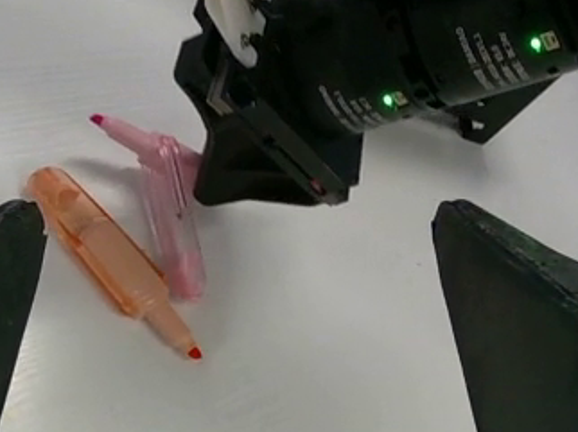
[request] Is the orange marker seen at <76, 221>'s width bigger than 0.01 meters?
[reply] Yes
[request] What does the orange marker seen at <76, 221> measure lengthwise? Round it.
[reply] 0.12 meters
[request] the depth at the orange marker seen at <76, 221>? Round it.
[reply] 0.33 meters
[request] What is the distance between the camera and the pink marker seen at <169, 164>? Round it.
[reply] 0.37 meters
